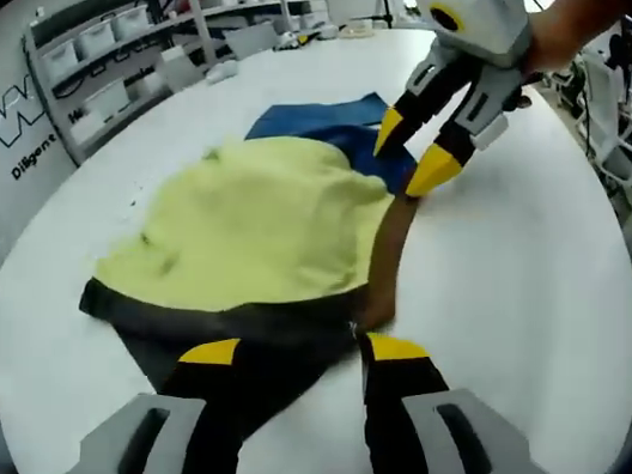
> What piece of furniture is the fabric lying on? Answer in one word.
Table
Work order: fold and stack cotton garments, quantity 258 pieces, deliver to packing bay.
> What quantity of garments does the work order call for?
258 pieces
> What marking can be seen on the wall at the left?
Dark lettering reading "Diligent"
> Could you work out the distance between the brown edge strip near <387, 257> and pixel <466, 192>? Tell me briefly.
About 4.1 inches, straight-line.
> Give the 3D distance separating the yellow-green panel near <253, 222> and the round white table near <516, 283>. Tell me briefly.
roughly 7.7 inches
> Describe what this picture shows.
Two grippers with yellow tips are working over a pile of yellow-green, blue, brown and black cloth on a white table, with shelves in the background.
